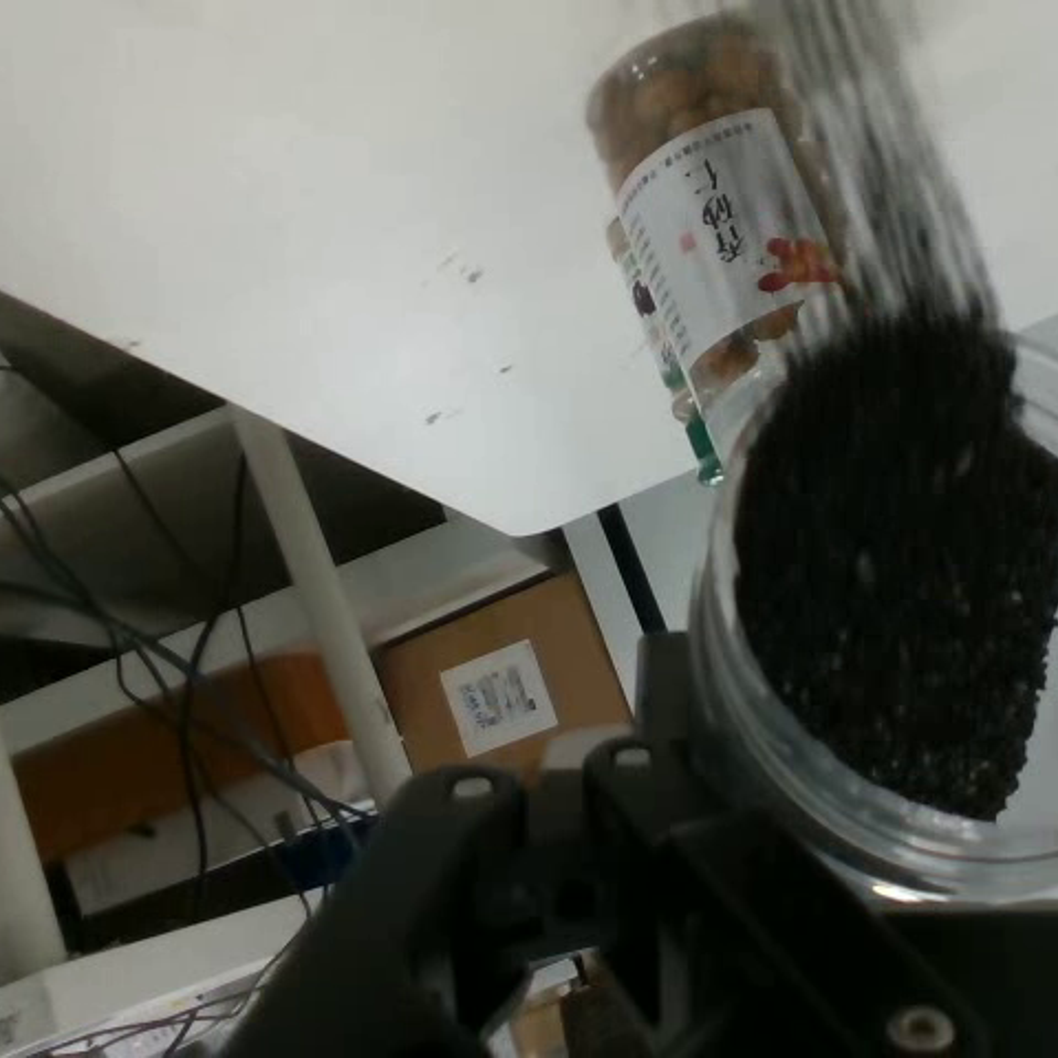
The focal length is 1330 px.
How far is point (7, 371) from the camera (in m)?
1.414
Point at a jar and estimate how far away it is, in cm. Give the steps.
Pixel: (719, 181)
Opposite edges: (641, 262), (830, 189)
Size in pixels = sqrt((830 - 641)^2 + (262 - 189)^2) = 203 px
Physical size ≈ 5.8 cm
Depth = focal length * physical size / size in pixels = 1330 * 5.8 / 203 = 38.0 cm
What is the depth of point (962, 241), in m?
0.605
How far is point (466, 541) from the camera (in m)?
1.260
